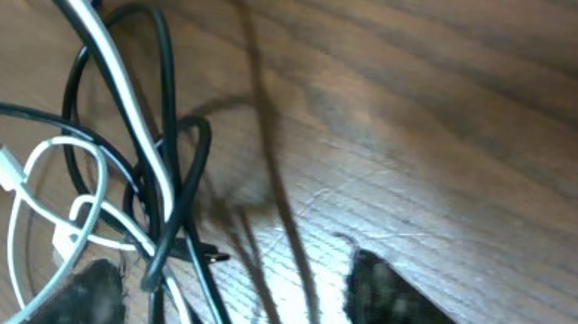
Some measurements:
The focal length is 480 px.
Question: Find the depth of the spot at x=523, y=33. Roughly is fine.
Answer: approx. 15cm

Question: What is the range offset of the spot at x=27, y=268 behind the spot at x=159, y=166? Roughly is fine.
Answer: approx. 6cm

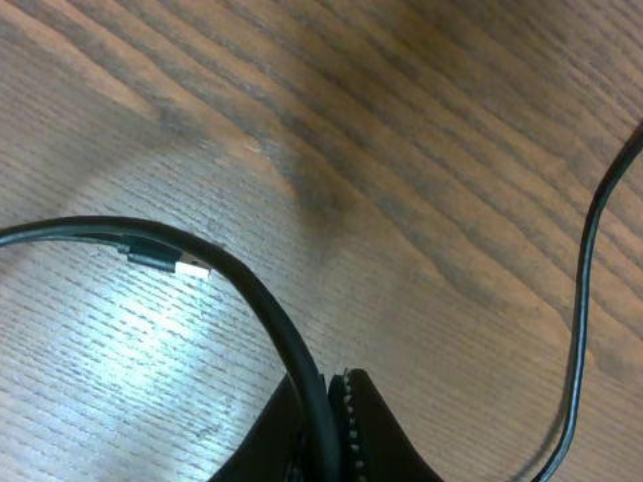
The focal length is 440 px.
Question: Find the depth of the spot at x=162, y=344. Roughly is fine.
Answer: approx. 18cm

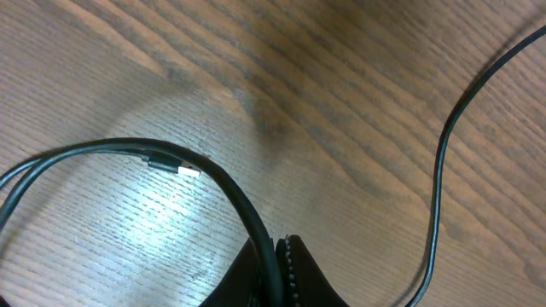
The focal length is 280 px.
Question: Find the depth of the spot at x=273, y=90. Roughly is fine.
Answer: approx. 17cm

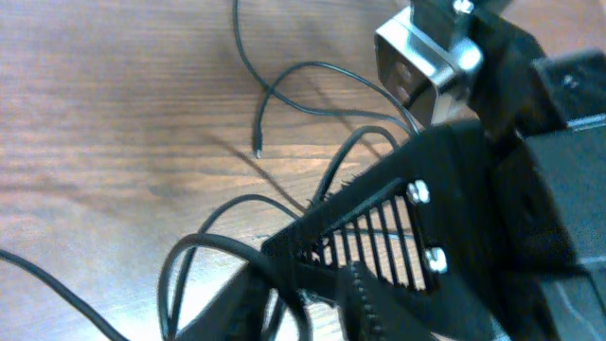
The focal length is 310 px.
Question: Find the depth of the spot at x=80, y=158. Roughly is fine.
Answer: approx. 25cm

